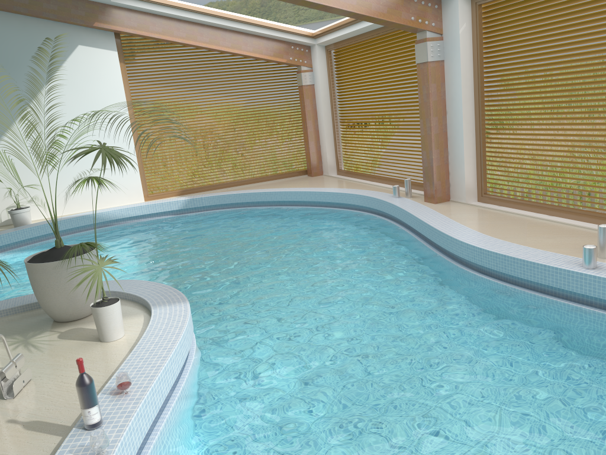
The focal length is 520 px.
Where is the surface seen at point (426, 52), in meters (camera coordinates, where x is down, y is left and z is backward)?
(-2.63, -1.85, -7.88)

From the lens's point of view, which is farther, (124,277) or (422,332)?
(124,277)

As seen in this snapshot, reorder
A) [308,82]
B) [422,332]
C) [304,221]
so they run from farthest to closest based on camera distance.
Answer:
[308,82] > [304,221] > [422,332]

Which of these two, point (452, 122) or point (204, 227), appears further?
point (204, 227)

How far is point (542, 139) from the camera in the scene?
7.12 meters

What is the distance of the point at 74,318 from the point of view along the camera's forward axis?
16.6ft

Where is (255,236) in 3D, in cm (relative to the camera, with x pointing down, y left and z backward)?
(15, 78, -869)

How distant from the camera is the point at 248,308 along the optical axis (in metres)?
5.59

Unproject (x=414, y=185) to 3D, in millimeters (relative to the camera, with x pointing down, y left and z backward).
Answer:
(-778, -2081, -9790)

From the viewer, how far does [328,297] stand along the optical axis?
5.66 m

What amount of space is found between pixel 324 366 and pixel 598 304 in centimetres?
256

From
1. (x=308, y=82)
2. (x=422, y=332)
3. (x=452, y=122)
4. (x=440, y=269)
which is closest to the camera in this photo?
(x=422, y=332)

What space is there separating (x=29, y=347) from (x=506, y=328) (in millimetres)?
4146

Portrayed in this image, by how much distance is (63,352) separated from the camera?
4410 mm

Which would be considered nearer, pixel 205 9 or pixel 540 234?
pixel 540 234

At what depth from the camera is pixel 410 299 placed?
17.6 feet

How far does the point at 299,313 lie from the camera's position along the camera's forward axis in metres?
5.32

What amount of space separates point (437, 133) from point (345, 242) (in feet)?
7.44

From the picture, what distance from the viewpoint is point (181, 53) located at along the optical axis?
39.4 ft

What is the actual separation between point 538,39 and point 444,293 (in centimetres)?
389

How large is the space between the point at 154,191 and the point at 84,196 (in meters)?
9.50

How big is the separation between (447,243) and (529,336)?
2.16m

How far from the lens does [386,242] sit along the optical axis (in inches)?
296
